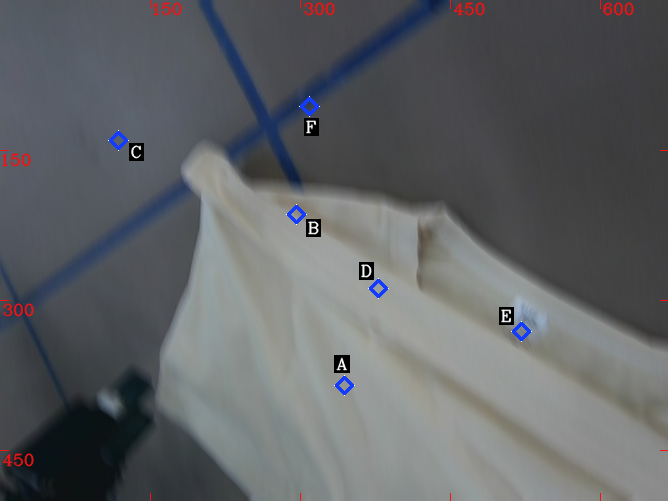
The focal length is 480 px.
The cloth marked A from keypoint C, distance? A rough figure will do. Looks like 267 mm.
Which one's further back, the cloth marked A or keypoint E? The farther one is the cloth marked A.
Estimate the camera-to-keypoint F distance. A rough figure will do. The depth is 304 mm.
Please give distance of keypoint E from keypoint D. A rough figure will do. They're about 85 mm apart.
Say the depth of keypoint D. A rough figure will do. The depth is 293 mm.
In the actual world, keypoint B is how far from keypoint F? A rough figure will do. Around 68 mm.
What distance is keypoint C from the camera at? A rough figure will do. That's 394 mm.
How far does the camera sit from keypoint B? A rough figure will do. I'd say 313 mm.
